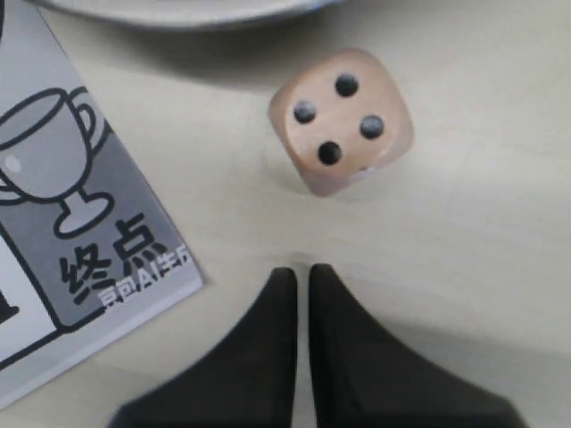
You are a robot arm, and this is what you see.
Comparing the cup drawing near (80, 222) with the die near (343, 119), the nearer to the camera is the die.
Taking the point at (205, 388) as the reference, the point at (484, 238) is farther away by 0.071 m.
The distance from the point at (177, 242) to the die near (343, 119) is 0.068 m.
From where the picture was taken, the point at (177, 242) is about 0.138 m away.
